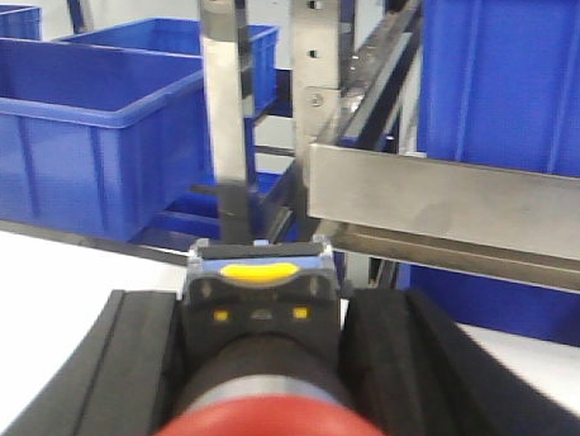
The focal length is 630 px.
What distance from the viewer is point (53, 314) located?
0.617 meters

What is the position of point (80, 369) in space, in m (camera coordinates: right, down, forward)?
(-0.031, 0.022, 0.094)

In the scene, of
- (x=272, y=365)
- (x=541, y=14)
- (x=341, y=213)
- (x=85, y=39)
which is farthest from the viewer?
(x=85, y=39)

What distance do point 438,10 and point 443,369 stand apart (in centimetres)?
41.7

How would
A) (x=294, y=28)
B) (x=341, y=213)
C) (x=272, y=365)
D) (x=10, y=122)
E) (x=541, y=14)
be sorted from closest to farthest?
(x=272, y=365)
(x=541, y=14)
(x=341, y=213)
(x=294, y=28)
(x=10, y=122)

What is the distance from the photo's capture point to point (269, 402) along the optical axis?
0.077m

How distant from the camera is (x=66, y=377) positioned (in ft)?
0.299

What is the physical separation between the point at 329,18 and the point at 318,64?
4.9 centimetres

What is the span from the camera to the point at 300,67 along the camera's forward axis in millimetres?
623

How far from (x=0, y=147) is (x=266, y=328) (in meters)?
0.744

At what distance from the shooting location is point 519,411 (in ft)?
0.267

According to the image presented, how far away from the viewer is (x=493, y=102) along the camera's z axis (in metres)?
0.479

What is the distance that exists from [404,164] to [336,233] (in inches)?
4.28

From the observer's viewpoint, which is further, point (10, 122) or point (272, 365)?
point (10, 122)

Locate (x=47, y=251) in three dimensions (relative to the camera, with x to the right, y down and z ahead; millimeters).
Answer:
(-269, 37, 694)

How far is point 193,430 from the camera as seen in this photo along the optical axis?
0.074 metres

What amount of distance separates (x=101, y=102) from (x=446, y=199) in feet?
2.414

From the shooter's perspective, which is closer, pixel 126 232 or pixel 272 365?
pixel 272 365

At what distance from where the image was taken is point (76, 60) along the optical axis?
1054 mm

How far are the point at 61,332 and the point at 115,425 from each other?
55.7cm

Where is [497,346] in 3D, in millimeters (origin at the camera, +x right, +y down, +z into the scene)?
(187, 116, 591)

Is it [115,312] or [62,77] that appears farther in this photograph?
[62,77]

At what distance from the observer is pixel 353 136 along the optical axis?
0.586 m
